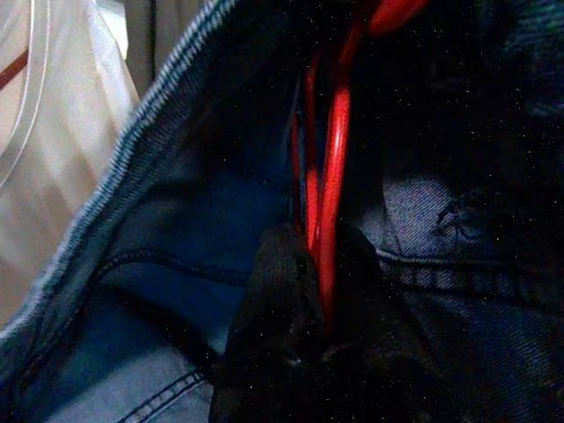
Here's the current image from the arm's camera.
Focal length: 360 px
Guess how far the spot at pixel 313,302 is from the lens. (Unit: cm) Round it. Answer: 6 centimetres
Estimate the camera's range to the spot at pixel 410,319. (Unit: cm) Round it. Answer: 6 centimetres
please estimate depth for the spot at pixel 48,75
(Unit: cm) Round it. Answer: 34 centimetres
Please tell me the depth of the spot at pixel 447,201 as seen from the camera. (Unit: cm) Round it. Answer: 10 centimetres
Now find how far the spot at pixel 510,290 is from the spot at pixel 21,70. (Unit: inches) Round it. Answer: 15 inches
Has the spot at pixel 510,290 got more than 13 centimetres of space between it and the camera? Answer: No
